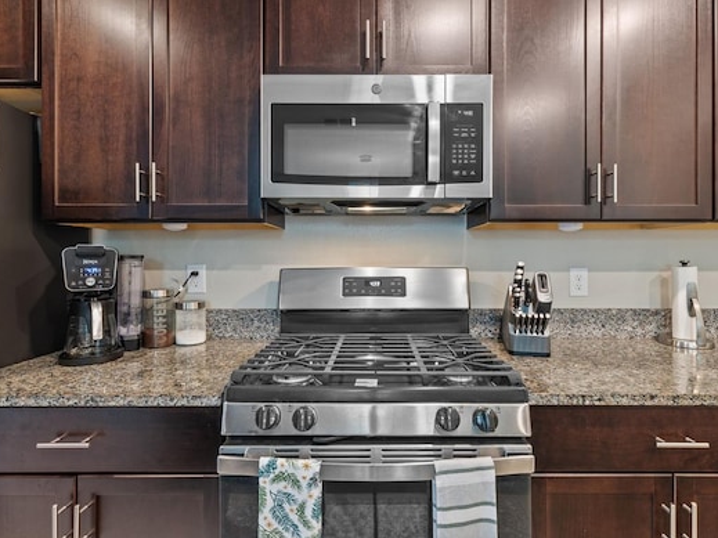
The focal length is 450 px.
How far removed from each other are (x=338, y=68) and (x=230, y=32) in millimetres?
373

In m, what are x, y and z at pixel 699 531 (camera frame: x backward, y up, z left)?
(-1.12, -0.67, -0.87)

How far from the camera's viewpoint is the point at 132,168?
1.51m

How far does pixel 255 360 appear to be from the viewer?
1.33 metres

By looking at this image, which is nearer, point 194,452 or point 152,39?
point 194,452

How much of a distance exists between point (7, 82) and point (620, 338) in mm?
2399

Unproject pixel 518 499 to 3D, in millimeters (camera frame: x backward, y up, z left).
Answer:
(-1078, -558, -385)

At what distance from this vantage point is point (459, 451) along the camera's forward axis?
1.08 m

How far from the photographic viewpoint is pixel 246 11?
149cm

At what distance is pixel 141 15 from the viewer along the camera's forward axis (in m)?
1.50

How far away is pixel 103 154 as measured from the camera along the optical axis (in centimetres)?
151

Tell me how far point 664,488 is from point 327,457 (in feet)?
2.84

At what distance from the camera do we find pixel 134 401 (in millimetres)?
1159

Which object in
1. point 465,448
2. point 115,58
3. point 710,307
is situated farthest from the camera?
point 710,307

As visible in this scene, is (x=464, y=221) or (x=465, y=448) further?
(x=464, y=221)

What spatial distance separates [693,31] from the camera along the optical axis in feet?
4.80

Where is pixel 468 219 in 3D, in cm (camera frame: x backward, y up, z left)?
(-182, 20, -45)

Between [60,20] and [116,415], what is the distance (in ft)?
4.18

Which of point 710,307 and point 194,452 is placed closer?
point 194,452

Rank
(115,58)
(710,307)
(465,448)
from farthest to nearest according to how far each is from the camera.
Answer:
(710,307) → (115,58) → (465,448)

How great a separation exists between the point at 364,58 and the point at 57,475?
149 cm

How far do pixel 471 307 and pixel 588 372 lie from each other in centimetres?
57

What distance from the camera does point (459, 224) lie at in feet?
6.04
